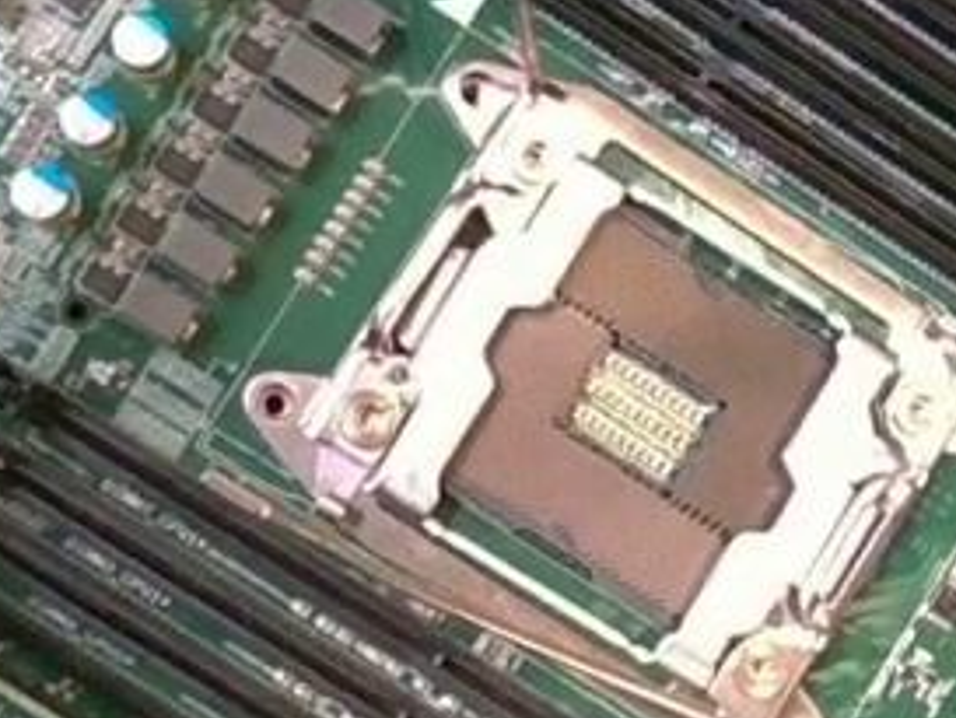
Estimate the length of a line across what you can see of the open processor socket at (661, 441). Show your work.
Physical size ≈ 8.5 cm
Opposite edges: (397, 273), (870, 573)
Size in pixels = √((870 - 397)² + (573 - 273)²) = 560 px
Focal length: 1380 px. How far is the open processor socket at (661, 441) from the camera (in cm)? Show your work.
Distance = focal length · physical size / size in pixels = 1380 · 8.5 / 560 = 20.9 cm
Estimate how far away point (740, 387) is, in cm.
21.2
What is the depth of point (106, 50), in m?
0.21
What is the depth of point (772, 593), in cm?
20.7
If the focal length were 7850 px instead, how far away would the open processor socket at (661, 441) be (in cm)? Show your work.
Distance = focal length · physical size / size in pixels = 7850 · 8.5 / 560 = 119.2 cm
